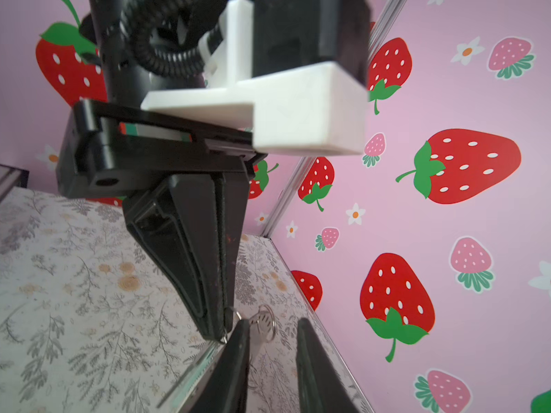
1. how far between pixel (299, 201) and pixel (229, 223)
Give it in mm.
769 millimeters.
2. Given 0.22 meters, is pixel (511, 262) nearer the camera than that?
No.
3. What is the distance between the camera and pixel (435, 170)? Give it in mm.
553 millimeters.
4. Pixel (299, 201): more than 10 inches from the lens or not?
Yes.
